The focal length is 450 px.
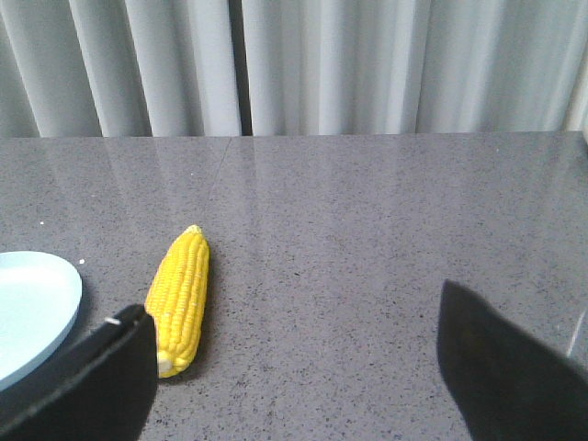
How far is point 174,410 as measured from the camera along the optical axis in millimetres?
335

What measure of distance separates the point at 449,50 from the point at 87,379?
0.728 m

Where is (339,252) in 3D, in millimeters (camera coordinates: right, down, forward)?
(52, 46, 489)

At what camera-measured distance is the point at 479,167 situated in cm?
64.4

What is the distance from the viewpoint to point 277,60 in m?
0.712

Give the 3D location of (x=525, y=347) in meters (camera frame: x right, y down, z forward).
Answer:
(0.044, 0.026, 0.085)

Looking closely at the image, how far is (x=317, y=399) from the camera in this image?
33.9cm

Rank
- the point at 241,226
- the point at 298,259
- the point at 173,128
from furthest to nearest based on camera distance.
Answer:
the point at 173,128, the point at 241,226, the point at 298,259

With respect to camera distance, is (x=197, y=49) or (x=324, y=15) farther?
(x=197, y=49)

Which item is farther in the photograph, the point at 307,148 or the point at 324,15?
the point at 307,148

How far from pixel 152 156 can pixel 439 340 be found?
65.1cm

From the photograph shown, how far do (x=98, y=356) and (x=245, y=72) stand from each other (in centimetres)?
69.0

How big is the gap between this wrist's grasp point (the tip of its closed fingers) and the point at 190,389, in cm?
26.9

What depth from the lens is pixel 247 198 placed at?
1.938 feet

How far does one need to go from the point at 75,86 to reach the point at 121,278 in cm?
44.2

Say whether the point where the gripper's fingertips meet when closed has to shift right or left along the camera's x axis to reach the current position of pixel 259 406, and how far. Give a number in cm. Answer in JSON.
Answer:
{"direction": "left", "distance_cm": 2.6}

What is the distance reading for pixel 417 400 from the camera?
337mm

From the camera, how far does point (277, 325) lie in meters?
0.402

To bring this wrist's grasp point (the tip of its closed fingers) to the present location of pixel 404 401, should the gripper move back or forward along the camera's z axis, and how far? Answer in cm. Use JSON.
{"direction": "forward", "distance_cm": 21.9}

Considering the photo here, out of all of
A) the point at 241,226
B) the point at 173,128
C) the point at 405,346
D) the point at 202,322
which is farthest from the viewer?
the point at 173,128

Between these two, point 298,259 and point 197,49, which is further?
point 197,49

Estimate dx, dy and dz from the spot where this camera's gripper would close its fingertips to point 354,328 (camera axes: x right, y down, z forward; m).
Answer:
(0.052, 0.072, 0.280)

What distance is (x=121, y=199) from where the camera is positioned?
1.958ft

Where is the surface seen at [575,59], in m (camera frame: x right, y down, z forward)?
(0.429, -0.227, 0.687)

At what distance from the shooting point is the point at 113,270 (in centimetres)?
47.3

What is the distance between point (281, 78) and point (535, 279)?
47.4 cm

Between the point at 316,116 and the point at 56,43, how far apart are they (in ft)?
1.393
